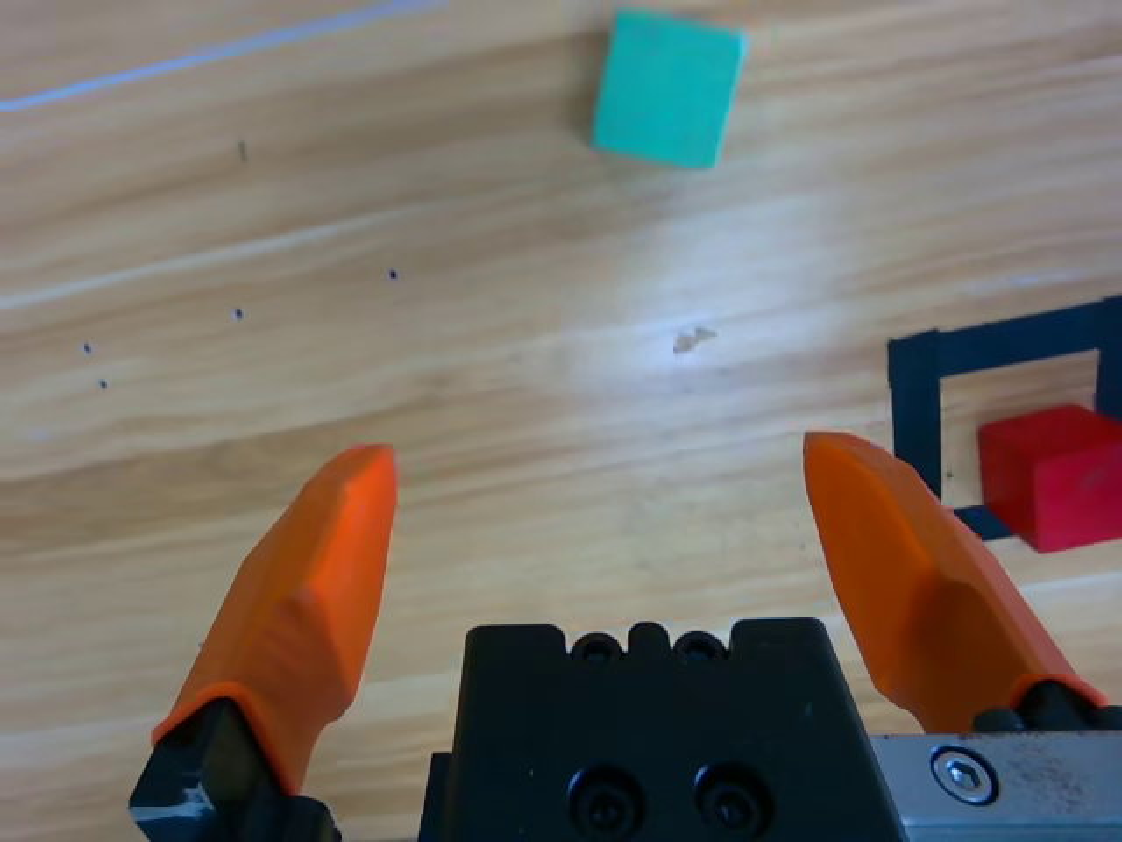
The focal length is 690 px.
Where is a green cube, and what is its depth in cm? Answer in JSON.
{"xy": [672, 74], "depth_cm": 20.8}
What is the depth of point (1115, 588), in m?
0.314
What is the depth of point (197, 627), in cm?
33.9
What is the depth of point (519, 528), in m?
0.313
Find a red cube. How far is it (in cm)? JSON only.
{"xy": [1054, 460], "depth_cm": 25.0}
